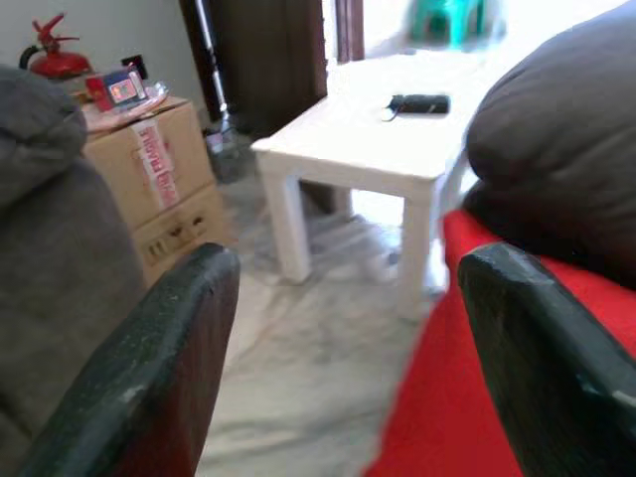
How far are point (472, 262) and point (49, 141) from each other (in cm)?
45.0

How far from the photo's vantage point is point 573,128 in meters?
0.248

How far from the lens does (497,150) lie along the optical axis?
279mm

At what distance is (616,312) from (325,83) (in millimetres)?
841

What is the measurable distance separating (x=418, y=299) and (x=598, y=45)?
0.582m

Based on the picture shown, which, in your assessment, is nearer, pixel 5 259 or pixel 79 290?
pixel 5 259

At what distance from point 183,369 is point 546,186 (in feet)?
0.886

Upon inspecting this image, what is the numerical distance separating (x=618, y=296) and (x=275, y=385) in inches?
25.13

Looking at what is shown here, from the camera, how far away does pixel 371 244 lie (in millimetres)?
1048

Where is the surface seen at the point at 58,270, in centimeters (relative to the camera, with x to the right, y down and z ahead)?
(-31.4, 4.0, 48.1)

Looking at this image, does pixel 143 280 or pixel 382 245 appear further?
pixel 382 245

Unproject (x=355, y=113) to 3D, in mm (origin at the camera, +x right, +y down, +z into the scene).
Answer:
(75, -261, 849)

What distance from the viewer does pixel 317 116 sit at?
2.810ft

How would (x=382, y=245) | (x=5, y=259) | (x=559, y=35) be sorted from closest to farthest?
(x=559, y=35), (x=5, y=259), (x=382, y=245)

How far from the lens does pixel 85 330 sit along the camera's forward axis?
1.748 ft

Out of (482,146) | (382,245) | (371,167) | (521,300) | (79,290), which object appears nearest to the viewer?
(521,300)

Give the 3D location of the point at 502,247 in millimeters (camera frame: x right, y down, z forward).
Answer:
(43, 3, 94)

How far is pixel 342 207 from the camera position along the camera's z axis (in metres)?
1.135

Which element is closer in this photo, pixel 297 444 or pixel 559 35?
pixel 559 35

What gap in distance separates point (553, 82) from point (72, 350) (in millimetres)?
604

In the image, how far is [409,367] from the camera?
0.304 meters

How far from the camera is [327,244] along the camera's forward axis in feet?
3.473

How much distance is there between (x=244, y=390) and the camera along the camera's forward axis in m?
0.763
